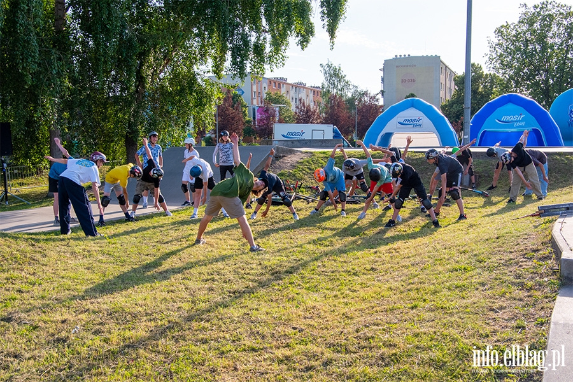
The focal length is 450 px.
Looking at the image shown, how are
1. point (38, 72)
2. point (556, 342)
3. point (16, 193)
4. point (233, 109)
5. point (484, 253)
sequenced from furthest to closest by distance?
point (233, 109) > point (16, 193) > point (38, 72) > point (484, 253) > point (556, 342)

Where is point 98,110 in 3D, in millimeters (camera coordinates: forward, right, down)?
(14531, -6140, -2628)

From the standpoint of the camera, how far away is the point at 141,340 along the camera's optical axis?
4.41 meters

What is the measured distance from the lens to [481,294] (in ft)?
15.2

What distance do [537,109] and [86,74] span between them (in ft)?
68.3

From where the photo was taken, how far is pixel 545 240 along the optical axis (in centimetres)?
549

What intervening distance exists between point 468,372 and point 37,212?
11666 millimetres

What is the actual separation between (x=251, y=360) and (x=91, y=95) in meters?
12.2

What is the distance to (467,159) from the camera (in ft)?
43.7

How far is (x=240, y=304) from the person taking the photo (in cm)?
525

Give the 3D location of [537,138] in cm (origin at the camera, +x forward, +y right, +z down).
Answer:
(2298, 1293, -271)

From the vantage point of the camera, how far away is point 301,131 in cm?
3606

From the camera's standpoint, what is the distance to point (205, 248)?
771 cm

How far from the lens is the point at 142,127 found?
48.2 feet

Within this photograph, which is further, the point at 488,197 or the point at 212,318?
the point at 488,197

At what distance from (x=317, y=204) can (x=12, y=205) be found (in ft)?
31.8

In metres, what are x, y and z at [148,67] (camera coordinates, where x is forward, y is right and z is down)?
(14.91, -4.61, -4.12)

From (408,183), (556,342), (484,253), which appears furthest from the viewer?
(408,183)

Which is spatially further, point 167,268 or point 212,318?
point 167,268

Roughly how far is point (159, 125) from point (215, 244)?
27.5ft

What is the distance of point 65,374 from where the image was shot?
3.88 metres

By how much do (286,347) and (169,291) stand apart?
2.12 metres

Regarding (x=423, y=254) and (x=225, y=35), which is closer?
(x=423, y=254)
